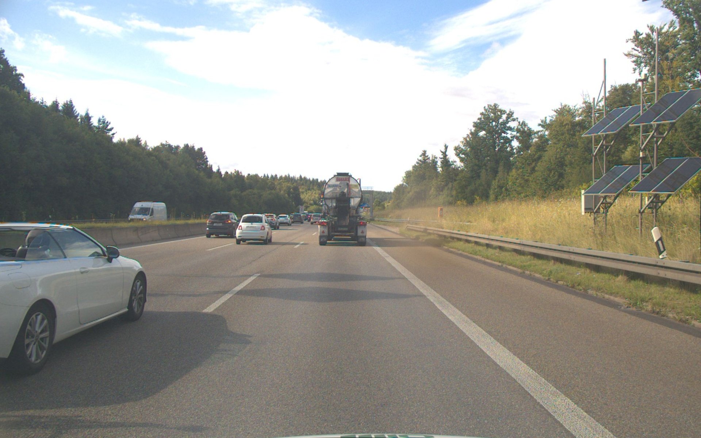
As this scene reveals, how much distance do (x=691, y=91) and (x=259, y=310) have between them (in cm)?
1192

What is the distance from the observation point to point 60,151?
224 ft

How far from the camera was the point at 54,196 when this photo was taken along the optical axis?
223ft

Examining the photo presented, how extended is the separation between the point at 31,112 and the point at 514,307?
67.9m

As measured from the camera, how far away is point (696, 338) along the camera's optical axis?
24.6 feet

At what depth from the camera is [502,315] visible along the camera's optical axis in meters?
9.09

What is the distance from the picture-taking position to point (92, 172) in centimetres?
7215

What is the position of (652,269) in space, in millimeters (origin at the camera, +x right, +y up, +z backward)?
(5445, -948, -10838)

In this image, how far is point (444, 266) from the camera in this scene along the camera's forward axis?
58.3 ft

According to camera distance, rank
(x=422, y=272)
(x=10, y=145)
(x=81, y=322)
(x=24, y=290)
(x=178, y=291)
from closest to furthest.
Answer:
(x=24, y=290)
(x=81, y=322)
(x=178, y=291)
(x=422, y=272)
(x=10, y=145)

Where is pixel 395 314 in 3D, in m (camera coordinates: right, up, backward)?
(0.61, -1.48, -9.25)

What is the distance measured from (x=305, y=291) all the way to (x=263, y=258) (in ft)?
28.3

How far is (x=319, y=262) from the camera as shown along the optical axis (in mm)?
19086

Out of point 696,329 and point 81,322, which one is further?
point 696,329

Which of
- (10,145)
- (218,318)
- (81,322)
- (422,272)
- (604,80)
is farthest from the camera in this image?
(10,145)

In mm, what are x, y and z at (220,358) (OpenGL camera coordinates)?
(-1472, -1481, -6398)

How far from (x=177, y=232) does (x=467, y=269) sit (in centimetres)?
2604

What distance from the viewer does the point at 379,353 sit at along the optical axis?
659 cm

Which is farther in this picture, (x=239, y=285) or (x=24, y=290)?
(x=239, y=285)

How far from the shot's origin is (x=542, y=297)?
11205mm

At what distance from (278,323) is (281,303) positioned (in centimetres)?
196

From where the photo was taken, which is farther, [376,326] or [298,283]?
[298,283]

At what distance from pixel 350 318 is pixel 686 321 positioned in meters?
5.06
